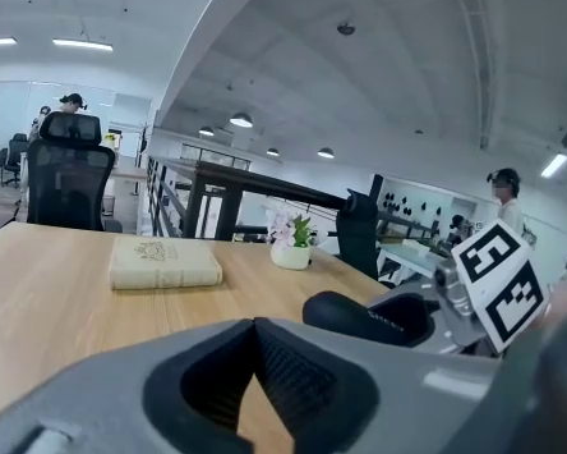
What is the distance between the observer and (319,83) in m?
3.78

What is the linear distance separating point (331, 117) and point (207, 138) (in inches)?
170.09

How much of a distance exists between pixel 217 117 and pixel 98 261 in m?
6.78

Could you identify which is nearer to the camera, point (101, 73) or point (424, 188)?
point (101, 73)

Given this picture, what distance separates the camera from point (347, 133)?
19.573 ft

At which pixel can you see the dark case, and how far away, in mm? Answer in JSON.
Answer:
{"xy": [365, 319], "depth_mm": 178}

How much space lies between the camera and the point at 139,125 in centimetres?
357.7

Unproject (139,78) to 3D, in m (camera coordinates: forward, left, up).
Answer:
(2.862, 3.019, 3.310)

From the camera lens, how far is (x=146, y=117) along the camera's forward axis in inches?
140.24

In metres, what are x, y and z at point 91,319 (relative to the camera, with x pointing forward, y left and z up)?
(0.183, 0.277, -0.139)

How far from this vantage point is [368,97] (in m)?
3.90

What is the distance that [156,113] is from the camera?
358.4cm

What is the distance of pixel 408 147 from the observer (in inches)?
212.03

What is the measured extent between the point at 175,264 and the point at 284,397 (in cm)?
35.1

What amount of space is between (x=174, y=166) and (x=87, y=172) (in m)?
0.51

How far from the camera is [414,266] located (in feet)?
4.39

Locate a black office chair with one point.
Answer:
(68,174)

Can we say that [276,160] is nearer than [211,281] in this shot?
No

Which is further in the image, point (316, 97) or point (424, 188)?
point (424, 188)
